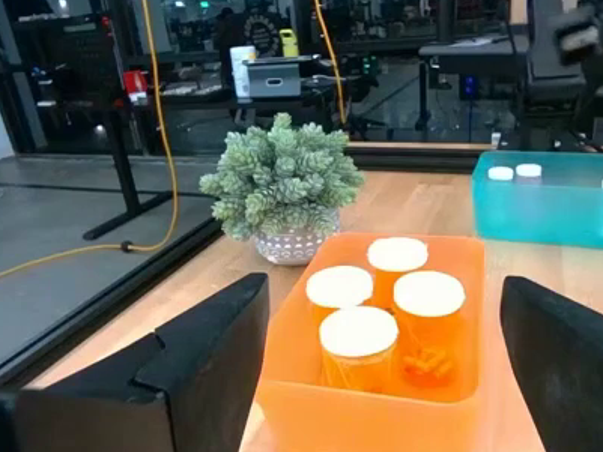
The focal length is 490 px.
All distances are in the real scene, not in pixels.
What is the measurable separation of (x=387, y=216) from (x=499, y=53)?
634 mm

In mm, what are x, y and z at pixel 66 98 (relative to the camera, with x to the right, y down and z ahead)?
(-1169, -644, 2530)

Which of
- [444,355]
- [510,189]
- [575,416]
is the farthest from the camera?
[510,189]

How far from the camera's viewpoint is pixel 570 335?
0.075m

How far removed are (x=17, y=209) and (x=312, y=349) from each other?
384.9 cm

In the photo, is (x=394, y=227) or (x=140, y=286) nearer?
(x=140, y=286)

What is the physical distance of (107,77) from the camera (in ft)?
8.044

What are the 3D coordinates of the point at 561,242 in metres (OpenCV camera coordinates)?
(0.270, 0.017, 0.481)

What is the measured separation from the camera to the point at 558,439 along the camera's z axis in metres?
0.080

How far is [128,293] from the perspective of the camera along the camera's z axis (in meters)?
0.484

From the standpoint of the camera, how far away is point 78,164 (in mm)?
4445

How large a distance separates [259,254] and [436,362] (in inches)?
11.09

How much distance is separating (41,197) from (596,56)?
13.380 ft

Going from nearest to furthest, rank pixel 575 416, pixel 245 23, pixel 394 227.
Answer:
pixel 575 416 < pixel 394 227 < pixel 245 23

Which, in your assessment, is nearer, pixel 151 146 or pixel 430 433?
pixel 430 433

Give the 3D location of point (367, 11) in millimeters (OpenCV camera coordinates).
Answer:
(431, -1385, 3073)

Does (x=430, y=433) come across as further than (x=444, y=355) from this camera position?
No

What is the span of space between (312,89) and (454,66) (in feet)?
3.779

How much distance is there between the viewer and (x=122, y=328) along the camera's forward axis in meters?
0.443

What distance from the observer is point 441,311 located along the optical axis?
0.296 meters

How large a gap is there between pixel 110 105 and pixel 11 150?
229.6 centimetres

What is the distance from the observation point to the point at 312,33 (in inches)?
108.26

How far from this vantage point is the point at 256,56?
7.230 ft
